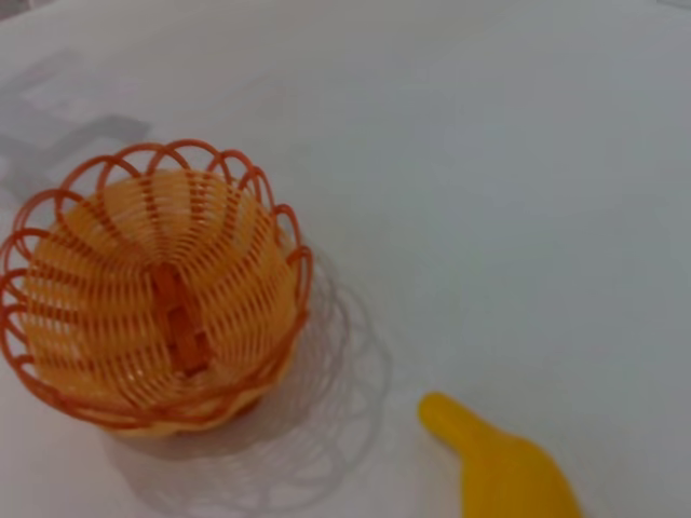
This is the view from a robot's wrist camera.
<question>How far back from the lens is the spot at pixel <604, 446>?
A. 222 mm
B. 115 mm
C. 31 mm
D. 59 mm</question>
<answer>A</answer>
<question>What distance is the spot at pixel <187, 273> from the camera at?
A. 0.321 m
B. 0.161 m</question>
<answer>A</answer>
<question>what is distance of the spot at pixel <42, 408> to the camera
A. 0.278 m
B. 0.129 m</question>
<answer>A</answer>
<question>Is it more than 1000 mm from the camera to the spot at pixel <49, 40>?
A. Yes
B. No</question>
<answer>B</answer>
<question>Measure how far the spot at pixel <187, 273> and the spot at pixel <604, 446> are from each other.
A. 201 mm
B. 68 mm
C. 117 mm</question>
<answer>A</answer>
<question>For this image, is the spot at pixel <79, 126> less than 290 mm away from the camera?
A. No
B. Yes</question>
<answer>A</answer>
